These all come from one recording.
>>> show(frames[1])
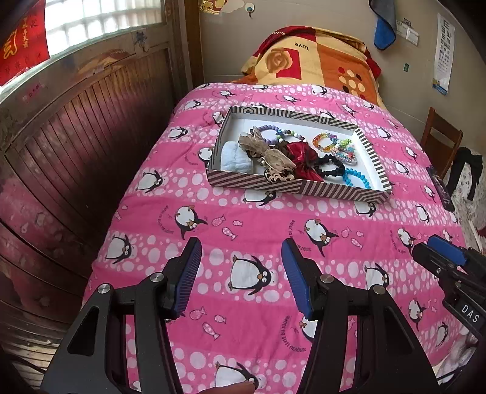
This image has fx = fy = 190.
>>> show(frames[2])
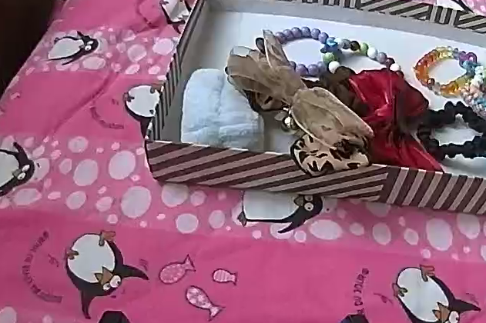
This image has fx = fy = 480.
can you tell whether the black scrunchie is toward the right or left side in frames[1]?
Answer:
right
